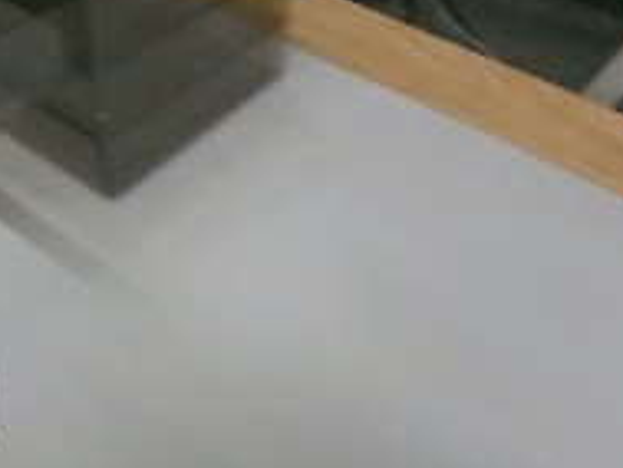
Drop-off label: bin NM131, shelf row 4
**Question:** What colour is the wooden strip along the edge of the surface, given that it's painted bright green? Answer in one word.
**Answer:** Tan

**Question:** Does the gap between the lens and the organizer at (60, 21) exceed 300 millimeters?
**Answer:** No.

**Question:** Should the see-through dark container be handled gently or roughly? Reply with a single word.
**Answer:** Gently

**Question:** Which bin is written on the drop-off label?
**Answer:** Bin NM131

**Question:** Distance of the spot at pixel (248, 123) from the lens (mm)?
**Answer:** Around 374 millimeters.

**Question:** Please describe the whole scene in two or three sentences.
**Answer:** The blurry photo shows a mostly empty, pale grey surface. A smoky, see-through object with straight sides stands at the upper left, and a light wood edge runs across the upper right. Beyond the wood there is a dark area that is hard to make out.

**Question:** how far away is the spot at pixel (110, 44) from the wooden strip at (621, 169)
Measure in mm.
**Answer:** Estimated: 284 millimeters.

